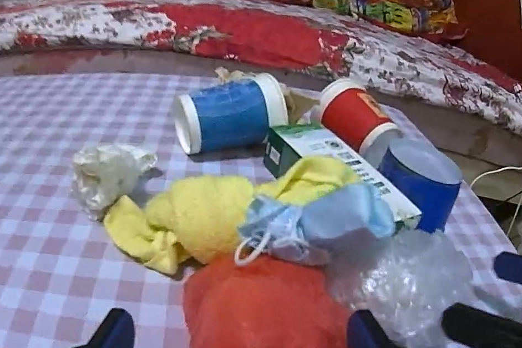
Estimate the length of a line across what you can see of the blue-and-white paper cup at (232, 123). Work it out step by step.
Actual size ≈ 5.6 cm
Edges: (222, 84), (238, 146)
Apparent size = √((238 - 222)² + (146 - 84)²) = 64 px
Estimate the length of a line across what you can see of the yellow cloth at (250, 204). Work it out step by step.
Actual size ≈ 14.5 cm
Edges: (116, 245), (355, 173)
Apparent size = √((355 - 116)² + (245 - 173)²) = 250 px
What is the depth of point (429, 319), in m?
0.138
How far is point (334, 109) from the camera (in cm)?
31.6
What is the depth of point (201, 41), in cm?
46.1
